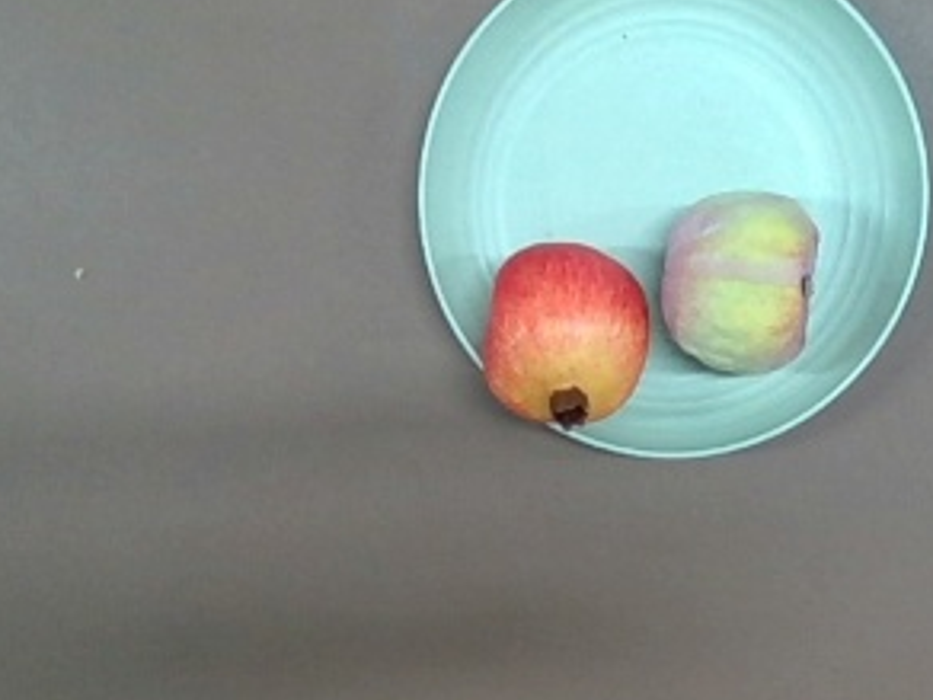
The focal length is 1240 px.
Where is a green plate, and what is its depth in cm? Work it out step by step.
Position in the image: (669, 68)
Opposite edges: (478, 32), (876, 353)
Apparent size = √((876 - 478)² + (353 - 32)²) = 511 px
Actual size ≈ 22.3 cm
Distance from the camera = focal length · actual size / apparent size = 1240 · 22.3 / 511 = 54.1 cm
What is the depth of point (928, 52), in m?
0.544
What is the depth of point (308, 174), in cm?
56.8
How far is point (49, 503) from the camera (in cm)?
60.9
